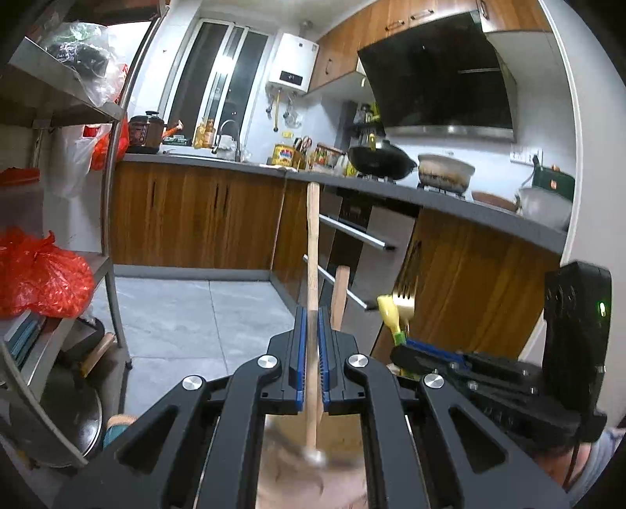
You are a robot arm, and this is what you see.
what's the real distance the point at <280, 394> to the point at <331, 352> 0.029 metres
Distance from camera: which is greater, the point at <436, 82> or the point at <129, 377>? the point at <436, 82>
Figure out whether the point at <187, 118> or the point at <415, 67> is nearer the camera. the point at <415, 67>
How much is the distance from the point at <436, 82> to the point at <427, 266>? 0.972 metres
